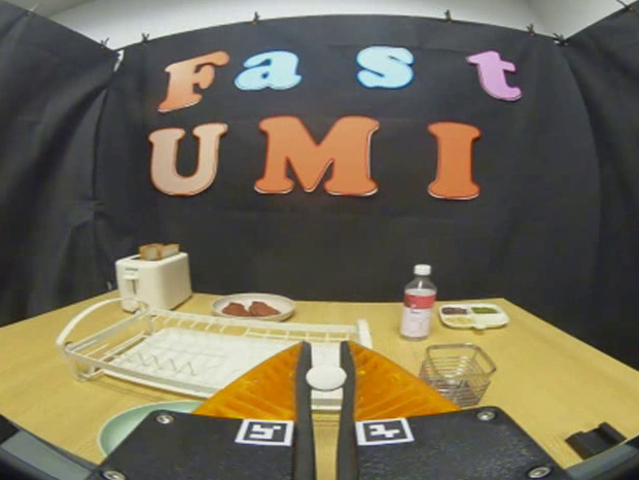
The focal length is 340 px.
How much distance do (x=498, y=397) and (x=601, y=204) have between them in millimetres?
880

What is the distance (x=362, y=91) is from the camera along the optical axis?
93.0 centimetres

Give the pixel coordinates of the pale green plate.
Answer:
(133, 423)

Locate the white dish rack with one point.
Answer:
(164,348)

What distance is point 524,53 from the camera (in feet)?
2.799

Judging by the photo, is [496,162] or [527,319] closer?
[527,319]

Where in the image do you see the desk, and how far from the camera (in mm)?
(574,360), 412 mm

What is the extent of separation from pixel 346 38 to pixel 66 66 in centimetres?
102.8

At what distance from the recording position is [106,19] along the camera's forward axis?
1194mm

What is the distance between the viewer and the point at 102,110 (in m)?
1.009

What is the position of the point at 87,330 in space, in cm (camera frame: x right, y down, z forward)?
(-48.0, 22.0, 55.9)

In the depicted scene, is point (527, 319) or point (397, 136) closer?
point (527, 319)

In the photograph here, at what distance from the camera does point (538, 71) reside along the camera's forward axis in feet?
2.787

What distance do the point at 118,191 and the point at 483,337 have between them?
3.868 feet

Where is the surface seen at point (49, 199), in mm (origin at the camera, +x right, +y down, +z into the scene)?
(-886, -144, 841)

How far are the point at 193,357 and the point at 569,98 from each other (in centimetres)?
134.7

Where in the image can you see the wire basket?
[457, 370]

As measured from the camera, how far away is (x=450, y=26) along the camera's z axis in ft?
2.925

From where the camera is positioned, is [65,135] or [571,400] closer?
[571,400]

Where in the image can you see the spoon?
[324,377]

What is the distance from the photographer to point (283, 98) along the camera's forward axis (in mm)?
961

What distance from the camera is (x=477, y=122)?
2.899ft
